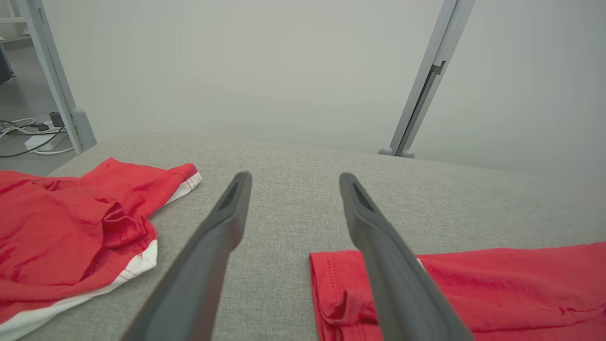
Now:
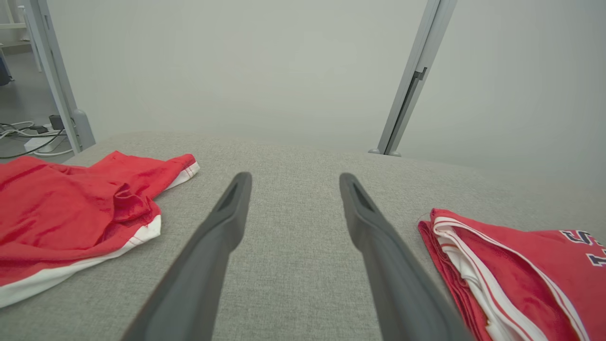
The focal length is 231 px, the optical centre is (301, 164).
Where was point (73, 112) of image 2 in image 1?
[72, 111]
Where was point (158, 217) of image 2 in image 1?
[154, 242]
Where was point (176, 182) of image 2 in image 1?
[175, 195]
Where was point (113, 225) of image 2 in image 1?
[103, 252]
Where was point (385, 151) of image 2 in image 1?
[397, 150]
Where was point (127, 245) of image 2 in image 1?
[117, 280]
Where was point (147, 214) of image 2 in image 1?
[142, 237]
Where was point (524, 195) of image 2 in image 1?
[557, 204]
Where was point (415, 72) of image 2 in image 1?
[433, 65]
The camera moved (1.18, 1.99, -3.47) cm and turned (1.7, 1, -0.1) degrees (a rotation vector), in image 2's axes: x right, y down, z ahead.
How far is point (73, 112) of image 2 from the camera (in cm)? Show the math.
Match in image 1: (72, 111)
Lens distortion: too large to triangulate
Depth ≈ 70.1 cm
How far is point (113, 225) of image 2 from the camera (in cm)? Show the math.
Match in image 1: (103, 252)
Lens distortion: too large to triangulate
Depth ≈ 21.1 cm
